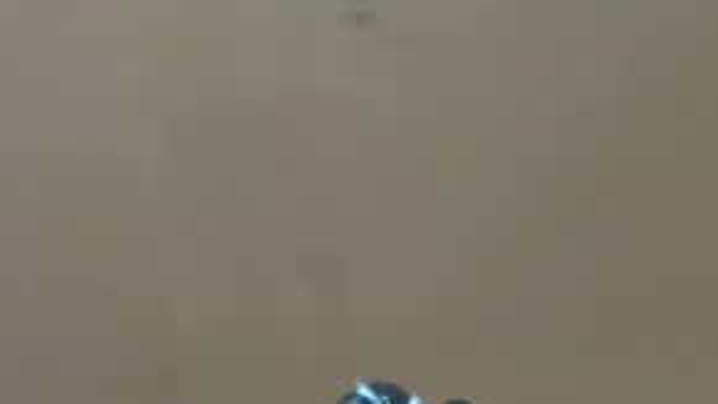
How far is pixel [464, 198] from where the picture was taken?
Roughly 66.2 cm.

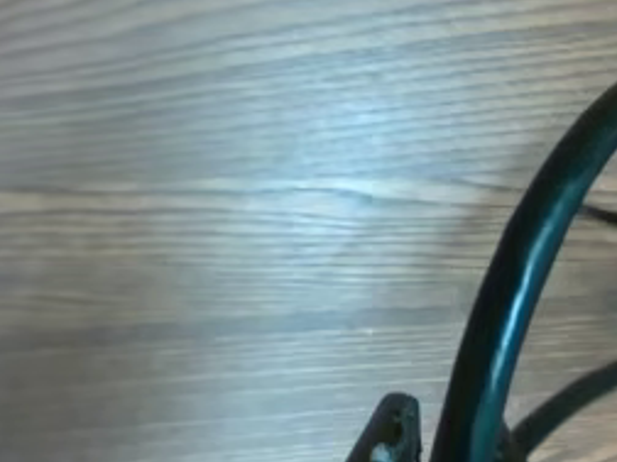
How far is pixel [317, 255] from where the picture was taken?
Roughly 44.5 cm.

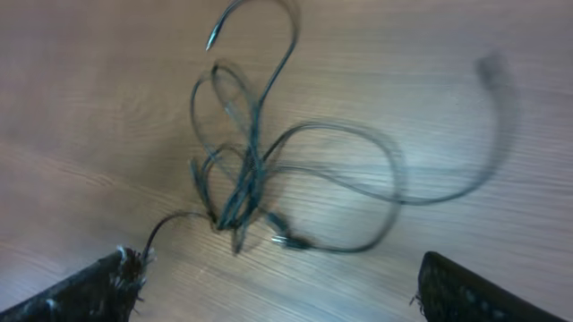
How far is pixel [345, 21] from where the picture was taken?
Roughly 35.5 cm.

